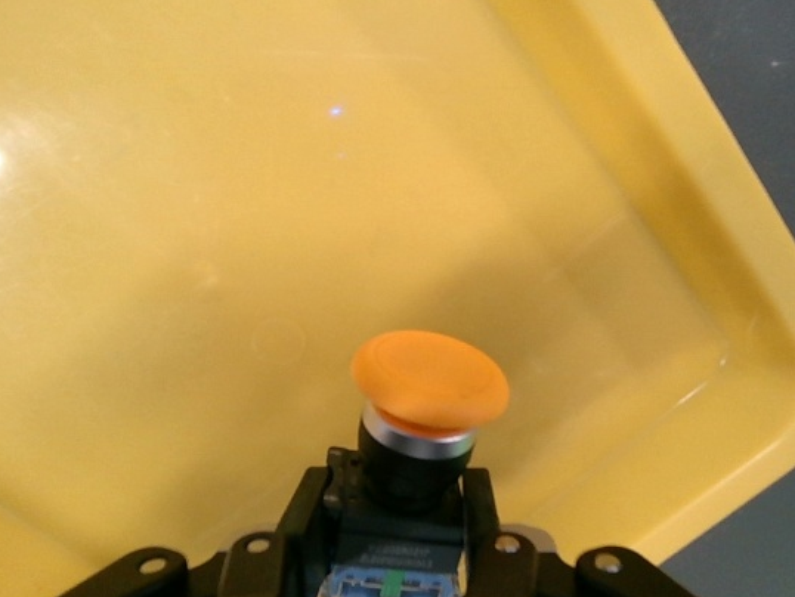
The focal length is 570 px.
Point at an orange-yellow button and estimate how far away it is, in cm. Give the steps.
Position in the image: (433, 384)
Edges: (353, 357), (504, 408)
Apparent size = √((504 - 353)² + (408 - 357)²) = 159 px
Actual size ≈ 3.9 cm
Distance from the camera = focal length · actual size / apparent size = 570 · 3.9 / 159 = 14.0 cm
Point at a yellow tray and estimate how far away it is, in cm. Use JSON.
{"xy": [232, 164], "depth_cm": 15.8}
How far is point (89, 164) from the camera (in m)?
0.153
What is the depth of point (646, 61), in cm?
13.8
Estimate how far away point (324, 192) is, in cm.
16.4
